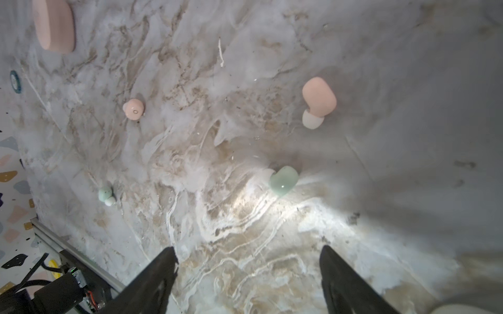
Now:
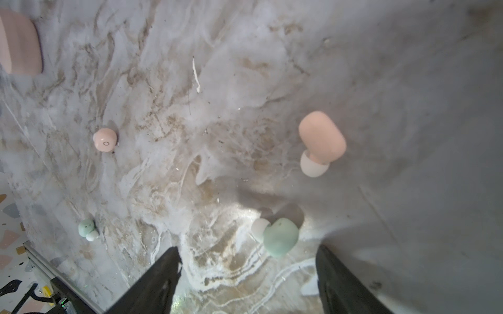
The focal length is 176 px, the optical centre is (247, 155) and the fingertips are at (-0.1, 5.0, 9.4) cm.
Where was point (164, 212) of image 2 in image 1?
[183, 173]
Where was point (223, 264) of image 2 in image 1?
[233, 214]
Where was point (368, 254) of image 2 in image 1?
[351, 190]
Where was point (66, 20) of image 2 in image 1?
[104, 4]
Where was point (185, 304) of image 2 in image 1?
[196, 256]
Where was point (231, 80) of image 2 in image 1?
[250, 56]
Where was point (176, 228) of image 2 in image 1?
[192, 186]
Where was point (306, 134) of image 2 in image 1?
[308, 93]
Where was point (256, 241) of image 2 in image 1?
[263, 190]
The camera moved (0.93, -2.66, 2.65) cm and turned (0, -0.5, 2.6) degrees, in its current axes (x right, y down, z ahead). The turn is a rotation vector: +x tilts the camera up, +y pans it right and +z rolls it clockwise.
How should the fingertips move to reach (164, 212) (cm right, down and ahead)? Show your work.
In image 1: (183, 173)
Lens distortion: small
With the camera's turn undone = (183, 173) rotated by (0, 0.5, -2.6) degrees = (186, 176)
Disparity in y = 176 - 212 = -36 px
Pixels from centre = 176 - 155 = 21 px
Depth = (focal length * move down - pixels from centre * move ahead) / disparity = (176 * (-2.66) - 21 * 2.65) / (-36) = (-468.16 - 55.65) / (-36) = -523.81 / (-36) = 14.6 cm
Right of the camera ~ -6.9 cm
Down from the camera ~ 4.4 cm
Offset = (right, down, depth) - fingertips = (-6.9, 4.4, 14.6) - (-0.1, 5.0, 9.4) = (-6.8, -0.6, 5.2) cm
Between the fingers? no
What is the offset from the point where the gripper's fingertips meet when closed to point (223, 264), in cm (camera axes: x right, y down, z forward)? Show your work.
In image 1: (233, 214)
Lens distortion: small
With the camera's turn undone = (233, 214) rotated by (0, 0.5, -2.6) degrees = (237, 215)
Disparity in y = 215 - 264 = -49 px
Pixels from centre = 215 - 155 = 60 px
Depth = (focal length * move down - pixels from centre * move ahead) / disparity = (176 * (-2.66) - 60 * 2.65) / (-49) = (-468.16 - 159) / (-49) = -627.16 / (-49) = 12.8 cm
Right of the camera ~ -1.8 cm
Down from the camera ~ 7.4 cm
Offset = (right, down, depth) - fingertips = (-1.8, 7.4, 12.8) - (-0.1, 5.0, 9.4) = (-1.7, 2.4, 3.4) cm
Between the fingers? no
